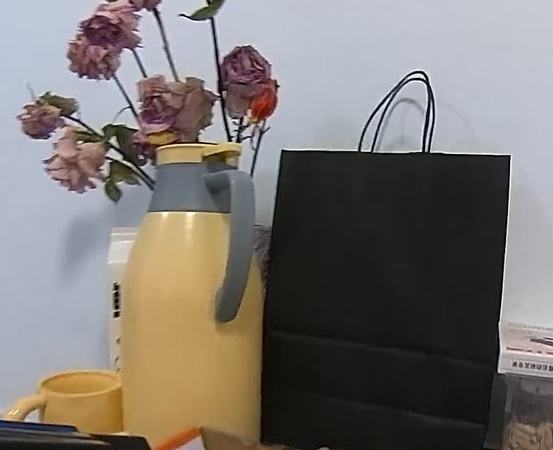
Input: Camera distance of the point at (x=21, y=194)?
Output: approximately 36.5 in
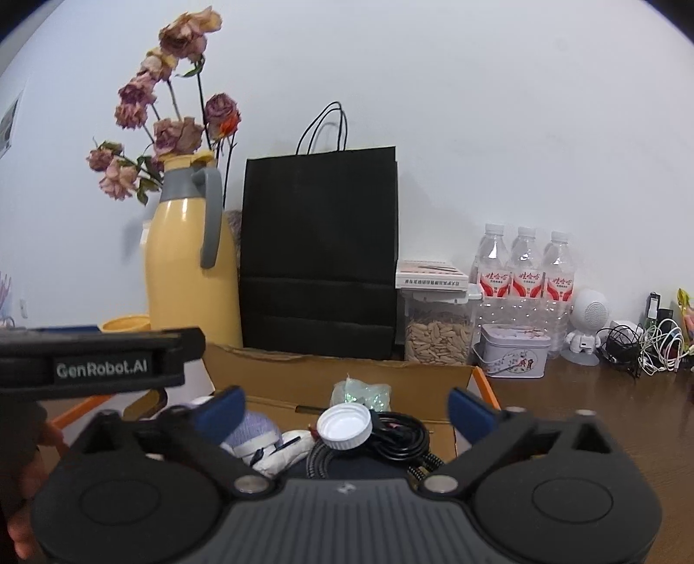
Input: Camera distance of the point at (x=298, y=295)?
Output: approximately 19.8 in
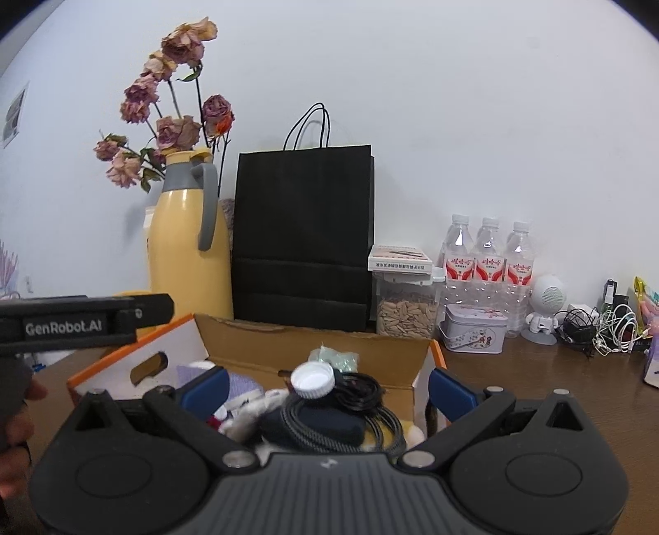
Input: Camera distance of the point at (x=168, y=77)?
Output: approximately 16.5 in
